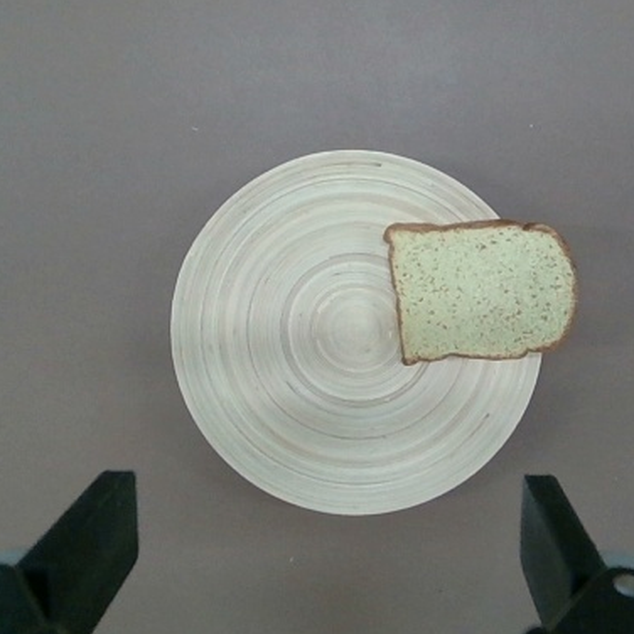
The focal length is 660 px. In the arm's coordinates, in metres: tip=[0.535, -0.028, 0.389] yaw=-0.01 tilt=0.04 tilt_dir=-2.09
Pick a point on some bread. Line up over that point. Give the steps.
Bread: at (486, 290)
Where the gripper would land: (368, 260)
Offset right in the picture: about 0.091 m
Offset up in the picture: about -0.019 m
Picture right, in the arm's axes = (cos(yaw), sin(yaw)) = (cos(-0.01), sin(-0.01)) = (1.000, -0.010)
Picture up, in the arm's axes = (-sin(yaw), cos(yaw)) = (0.010, 1.000)
Move = offset right * picture right + offset up * picture up = 0.091 * (1.000, -0.010) + (-0.019) * (0.010, 1.000) = (0.091, -0.020) m
Goal = tip + move = (0.535, -0.028) + (0.091, -0.020) = (0.626, -0.048) m
Length of the move = sqrt(0.091^2 + (-0.020)^2) = 0.093 m
Lined up before moving (within 0.02 m)? 0.093 >= 0.02, so no
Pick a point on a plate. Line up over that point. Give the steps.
Plate: at (297, 388)
Where the gripper would land: (368, 260)
Offset right in the picture: about -0.062 m
Offset up in the picture: about -0.107 m
Picture right, in the arm's axes = (cos(yaw), sin(yaw)) = (cos(-0.01), sin(-0.01)) = (1.000, -0.010)
Picture up, in the arm's axes = (-sin(yaw), cos(yaw)) = (0.010, 1.000)
Move = offset right * picture right + offset up * picture up = -0.062 * (1.000, -0.010) + (-0.107) * (0.010, 1.000) = (-0.063, -0.106) m
Goal = tip + move = (0.535, -0.028) + (-0.063, -0.106) = (0.472, -0.134) m
Length of the move = sqrt((-0.063)^2 + (-0.106)^2) = 0.123 m
Lined up before moving (within 0.02 m)? 0.123 >= 0.02, so no
